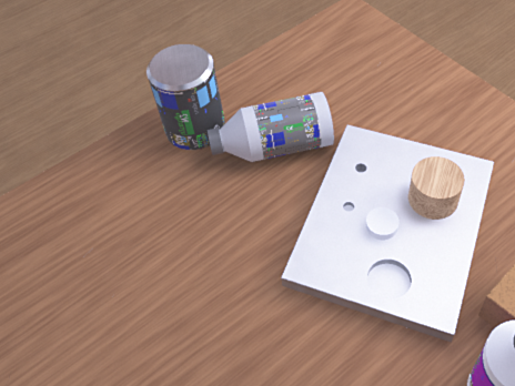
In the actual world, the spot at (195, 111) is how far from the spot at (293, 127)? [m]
0.111 m
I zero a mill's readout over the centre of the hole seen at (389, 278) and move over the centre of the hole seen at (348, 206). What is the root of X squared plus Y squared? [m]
0.092 m
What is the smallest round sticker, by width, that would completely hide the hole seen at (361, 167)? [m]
0.013 m
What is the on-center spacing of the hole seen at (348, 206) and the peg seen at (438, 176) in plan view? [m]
0.091 m
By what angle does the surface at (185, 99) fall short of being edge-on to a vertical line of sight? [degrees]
0°
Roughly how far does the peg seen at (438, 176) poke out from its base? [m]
0.039 m
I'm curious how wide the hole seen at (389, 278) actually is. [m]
0.043 m
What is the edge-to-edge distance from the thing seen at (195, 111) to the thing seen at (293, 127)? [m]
0.004 m
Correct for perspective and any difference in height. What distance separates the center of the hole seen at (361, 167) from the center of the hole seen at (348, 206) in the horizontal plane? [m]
0.054 m
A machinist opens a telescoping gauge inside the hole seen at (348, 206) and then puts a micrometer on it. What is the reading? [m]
0.012 m
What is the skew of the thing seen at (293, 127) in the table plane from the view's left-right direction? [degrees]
11°
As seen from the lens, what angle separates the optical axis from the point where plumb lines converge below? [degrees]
35°
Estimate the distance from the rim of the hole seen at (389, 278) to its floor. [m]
0.010 m
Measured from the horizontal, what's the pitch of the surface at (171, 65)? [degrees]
0°
